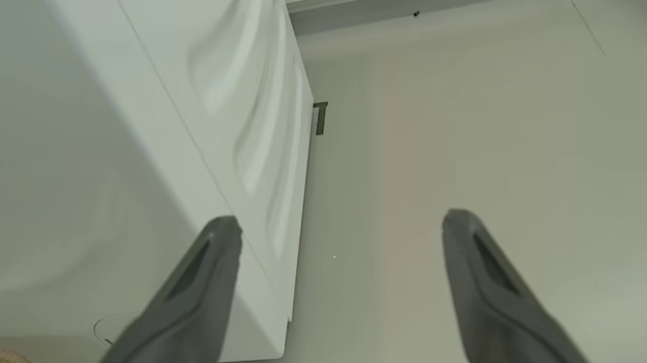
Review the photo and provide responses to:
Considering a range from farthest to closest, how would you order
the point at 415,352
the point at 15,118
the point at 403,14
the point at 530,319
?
the point at 403,14 → the point at 415,352 → the point at 15,118 → the point at 530,319

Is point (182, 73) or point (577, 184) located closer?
point (182, 73)

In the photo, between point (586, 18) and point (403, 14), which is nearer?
point (586, 18)

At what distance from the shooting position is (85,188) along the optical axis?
0.328 m

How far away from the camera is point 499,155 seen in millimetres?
654

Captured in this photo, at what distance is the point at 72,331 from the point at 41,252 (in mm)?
128

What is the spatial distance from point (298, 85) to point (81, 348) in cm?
40.4

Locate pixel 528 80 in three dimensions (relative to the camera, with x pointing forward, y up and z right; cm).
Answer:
(74.5, 14.9, 30.2)

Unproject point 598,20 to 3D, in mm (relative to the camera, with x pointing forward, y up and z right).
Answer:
(806, 262, 445)

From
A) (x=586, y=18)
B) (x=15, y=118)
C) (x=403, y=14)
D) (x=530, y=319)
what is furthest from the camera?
(x=403, y=14)

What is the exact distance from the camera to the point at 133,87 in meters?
0.291

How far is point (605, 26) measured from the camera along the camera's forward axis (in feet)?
2.594

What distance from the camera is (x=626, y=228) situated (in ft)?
1.774

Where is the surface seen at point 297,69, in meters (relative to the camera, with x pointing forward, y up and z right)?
(0.696, 0.152, -0.037)

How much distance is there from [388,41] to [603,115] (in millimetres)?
387

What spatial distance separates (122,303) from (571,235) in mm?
454

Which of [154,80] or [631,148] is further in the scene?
[631,148]

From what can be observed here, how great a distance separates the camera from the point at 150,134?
304 millimetres

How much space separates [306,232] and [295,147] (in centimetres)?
10.6

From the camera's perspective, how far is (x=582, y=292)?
50.3cm

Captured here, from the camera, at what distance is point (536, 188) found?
0.605m

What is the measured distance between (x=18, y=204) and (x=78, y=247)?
5.3 centimetres

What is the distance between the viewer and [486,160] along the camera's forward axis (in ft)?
2.150
